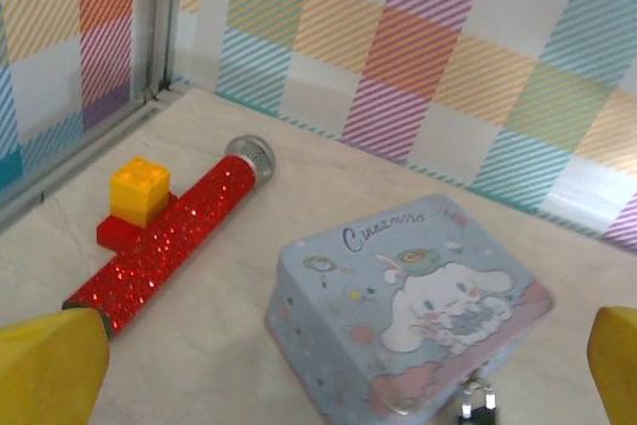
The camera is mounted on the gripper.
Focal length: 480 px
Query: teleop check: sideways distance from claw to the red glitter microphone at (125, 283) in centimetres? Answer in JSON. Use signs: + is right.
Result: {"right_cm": -14.3}
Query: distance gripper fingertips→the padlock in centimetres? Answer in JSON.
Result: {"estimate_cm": 27.0}
